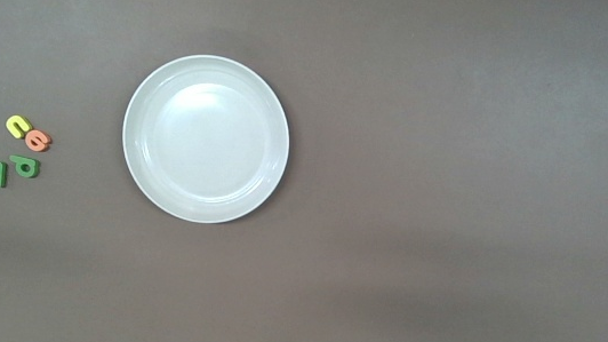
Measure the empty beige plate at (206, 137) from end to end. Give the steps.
Physical size ≈ 20.0 cm
Edges: (206, 55), (206, 223)
Size in pixels = 223 − 55 = 168 px
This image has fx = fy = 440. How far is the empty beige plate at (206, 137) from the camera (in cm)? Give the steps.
Depth = focal length × physical size / size in pixels = 440 × 20.0 / 168 = 52.4 cm
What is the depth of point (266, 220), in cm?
57.1
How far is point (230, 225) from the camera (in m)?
0.573
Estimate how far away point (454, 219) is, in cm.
57.1
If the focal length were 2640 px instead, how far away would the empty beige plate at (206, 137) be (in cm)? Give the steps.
Depth = focal length × physical size / size in pixels = 2640 × 20.0 / 168 = 314.3 cm
